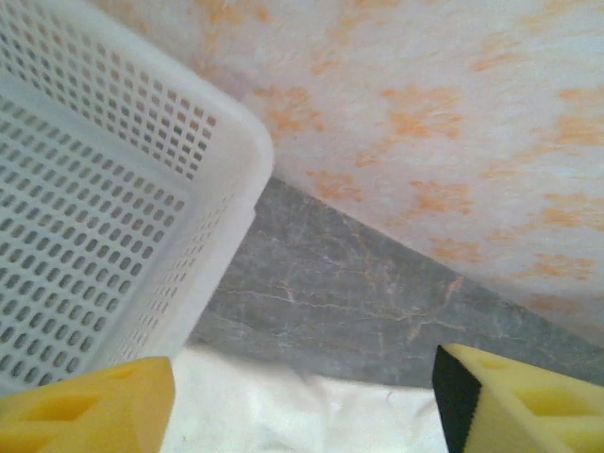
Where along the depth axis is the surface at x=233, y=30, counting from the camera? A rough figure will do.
23 centimetres.

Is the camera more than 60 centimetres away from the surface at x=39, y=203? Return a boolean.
false

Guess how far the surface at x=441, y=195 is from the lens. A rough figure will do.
Close to 30 centimetres.

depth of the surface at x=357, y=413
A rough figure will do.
About 33 centimetres from the camera.

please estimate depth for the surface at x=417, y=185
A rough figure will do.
Its depth is about 30 centimetres.

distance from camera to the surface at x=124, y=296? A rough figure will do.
The camera is 28 centimetres from the surface at x=124, y=296.

